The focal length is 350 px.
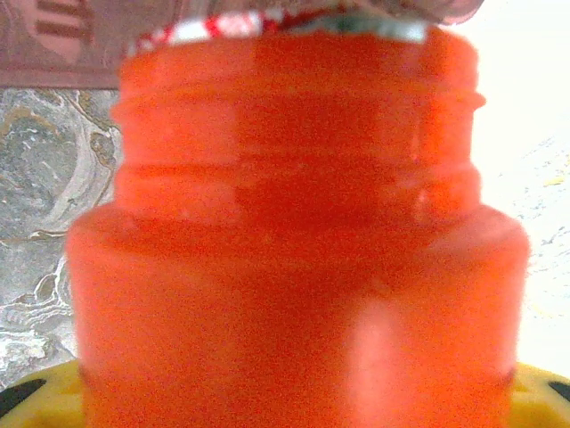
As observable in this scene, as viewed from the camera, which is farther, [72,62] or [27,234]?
[27,234]

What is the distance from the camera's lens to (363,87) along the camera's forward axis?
0.061 meters

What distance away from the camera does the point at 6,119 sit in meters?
0.092

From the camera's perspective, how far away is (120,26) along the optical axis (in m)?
0.077

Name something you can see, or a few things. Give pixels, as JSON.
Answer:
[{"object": "orange bottle", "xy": [294, 250]}]

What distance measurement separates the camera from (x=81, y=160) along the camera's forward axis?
3.79 inches

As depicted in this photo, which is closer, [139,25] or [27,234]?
[139,25]

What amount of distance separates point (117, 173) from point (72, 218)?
25 mm

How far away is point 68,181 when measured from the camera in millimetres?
100

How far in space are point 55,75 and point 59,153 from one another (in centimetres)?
2.2

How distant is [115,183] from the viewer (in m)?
0.099

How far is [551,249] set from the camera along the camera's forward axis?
0.329 ft

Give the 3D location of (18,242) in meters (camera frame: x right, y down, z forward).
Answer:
(-0.090, 0.009, 0.114)

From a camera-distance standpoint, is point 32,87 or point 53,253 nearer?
point 32,87

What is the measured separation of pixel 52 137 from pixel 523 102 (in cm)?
11.9

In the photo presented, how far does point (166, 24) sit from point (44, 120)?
4.4 centimetres

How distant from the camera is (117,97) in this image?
0.283ft

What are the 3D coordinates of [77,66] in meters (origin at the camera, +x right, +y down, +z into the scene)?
(-0.051, -0.035, 0.083)
